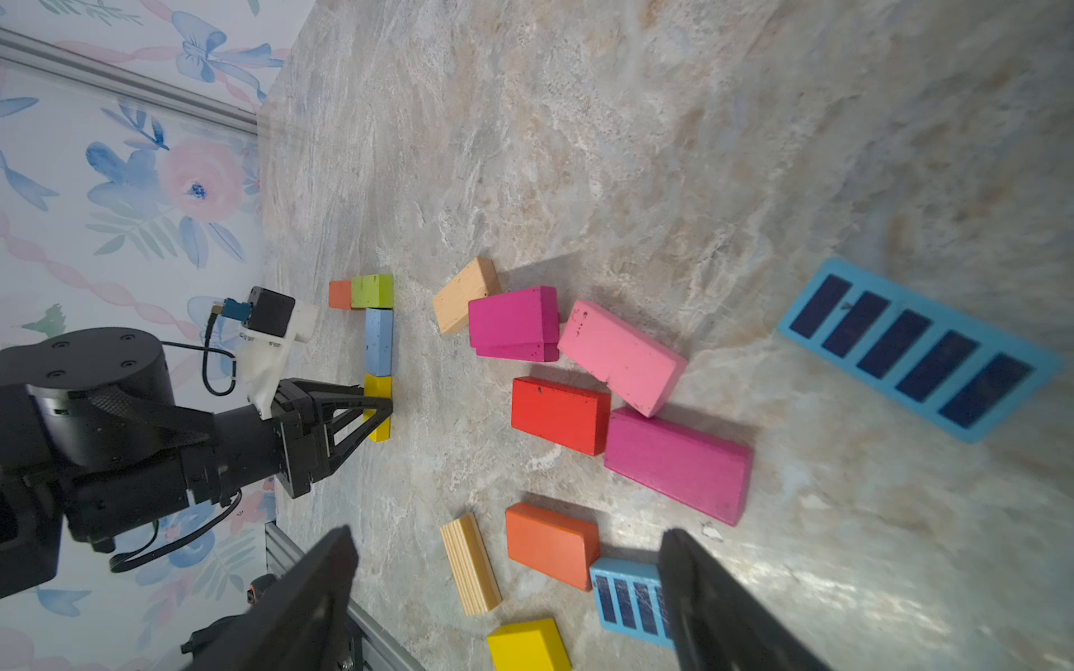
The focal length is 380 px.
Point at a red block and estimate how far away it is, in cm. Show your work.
Location: (561, 413)
Edge pixels: (553, 442), (565, 385)
Size in the image = √((565 − 553)² + (442 − 385)²) = 58 px
True size ≈ 3.2 cm
Depth = focal length × true size / size in the image = 380 × 3.2 / 58 = 21.0 cm
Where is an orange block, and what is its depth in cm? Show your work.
Location: (554, 543)
Edge pixels: (542, 572), (559, 514)
Size in the image = √((559 − 542)² + (572 − 514)²) = 60 px
True size ≈ 3.4 cm
Depth = focal length × true size / size in the image = 380 × 3.4 / 60 = 21.5 cm
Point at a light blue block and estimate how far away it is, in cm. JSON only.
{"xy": [378, 317], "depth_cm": 35.9}
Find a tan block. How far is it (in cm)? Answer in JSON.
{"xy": [475, 283], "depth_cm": 26.1}
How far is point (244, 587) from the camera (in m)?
0.69
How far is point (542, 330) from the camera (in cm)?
20.2
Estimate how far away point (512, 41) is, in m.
0.25
